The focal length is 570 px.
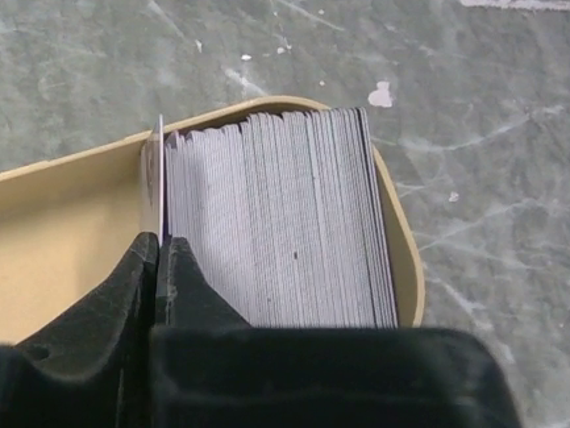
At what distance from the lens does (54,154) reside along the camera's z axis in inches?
8.29

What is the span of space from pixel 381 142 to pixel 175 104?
0.090 meters

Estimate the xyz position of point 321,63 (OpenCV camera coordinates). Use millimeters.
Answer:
(15, -66, 252)

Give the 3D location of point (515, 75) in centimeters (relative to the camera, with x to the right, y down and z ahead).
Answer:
(10.5, -6.5, 28.2)

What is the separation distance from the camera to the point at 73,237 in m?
0.204

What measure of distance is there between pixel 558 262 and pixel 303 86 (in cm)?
13.6

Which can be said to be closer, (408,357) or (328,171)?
(408,357)

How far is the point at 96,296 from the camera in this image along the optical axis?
0.316 ft

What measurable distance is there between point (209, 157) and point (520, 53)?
0.595 ft

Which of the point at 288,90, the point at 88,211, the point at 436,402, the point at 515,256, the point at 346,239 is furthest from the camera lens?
the point at 515,256

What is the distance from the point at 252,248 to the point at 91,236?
6.8 centimetres

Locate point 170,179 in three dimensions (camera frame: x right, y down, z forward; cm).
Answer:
(-3.5, -1.0, 17.2)

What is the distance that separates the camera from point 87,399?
46 millimetres

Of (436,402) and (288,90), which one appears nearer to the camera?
(436,402)

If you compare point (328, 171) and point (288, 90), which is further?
point (288, 90)

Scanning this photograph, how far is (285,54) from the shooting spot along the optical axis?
24.7 cm

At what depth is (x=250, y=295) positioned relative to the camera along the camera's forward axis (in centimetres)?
17.5

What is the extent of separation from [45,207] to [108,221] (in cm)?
2.4

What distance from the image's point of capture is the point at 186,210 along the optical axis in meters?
0.173

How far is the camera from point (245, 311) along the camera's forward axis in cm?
17.4

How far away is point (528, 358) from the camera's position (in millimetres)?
263

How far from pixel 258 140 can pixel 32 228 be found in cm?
9.1

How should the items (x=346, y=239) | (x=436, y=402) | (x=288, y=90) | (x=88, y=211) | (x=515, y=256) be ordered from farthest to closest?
1. (x=515, y=256)
2. (x=288, y=90)
3. (x=88, y=211)
4. (x=346, y=239)
5. (x=436, y=402)
